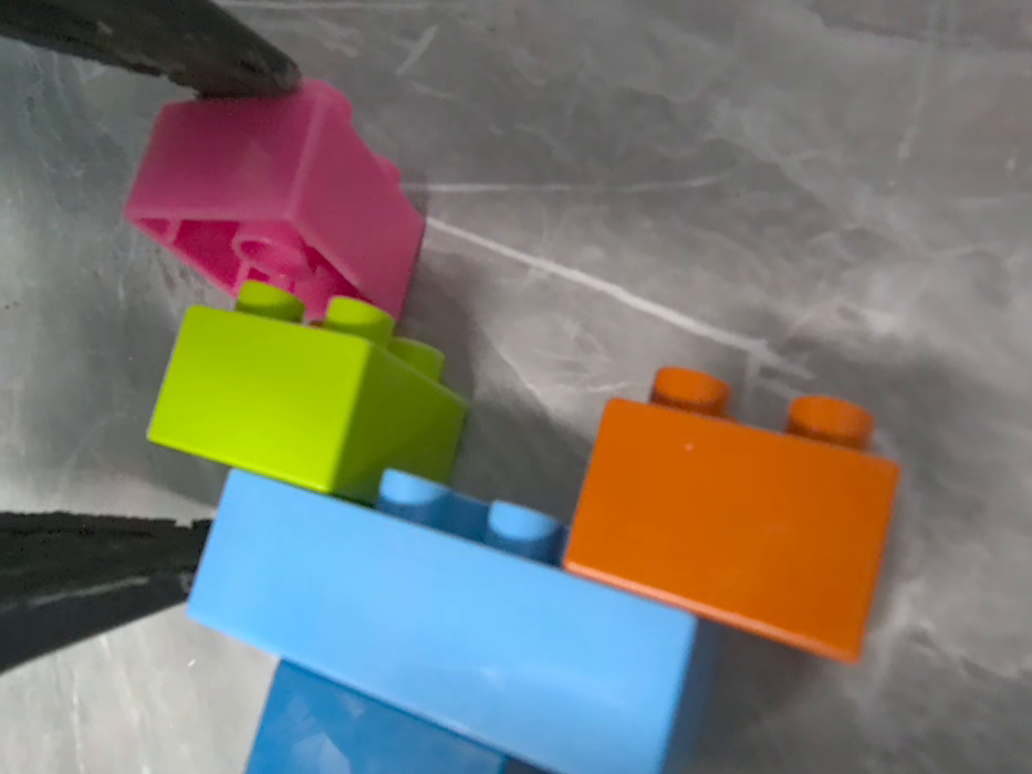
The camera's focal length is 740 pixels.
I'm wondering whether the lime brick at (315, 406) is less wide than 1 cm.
No.
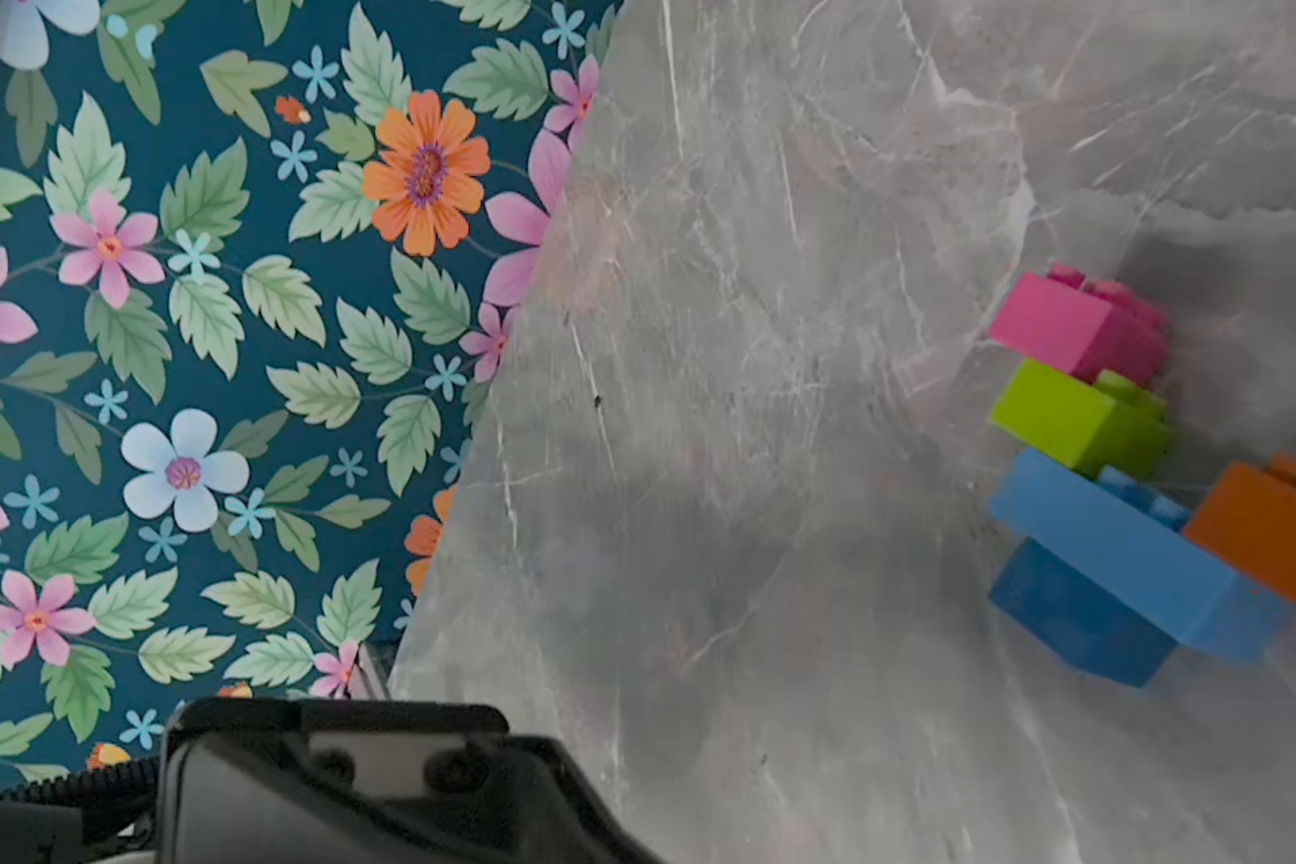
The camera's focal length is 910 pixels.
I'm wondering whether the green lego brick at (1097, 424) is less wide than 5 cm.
Yes.
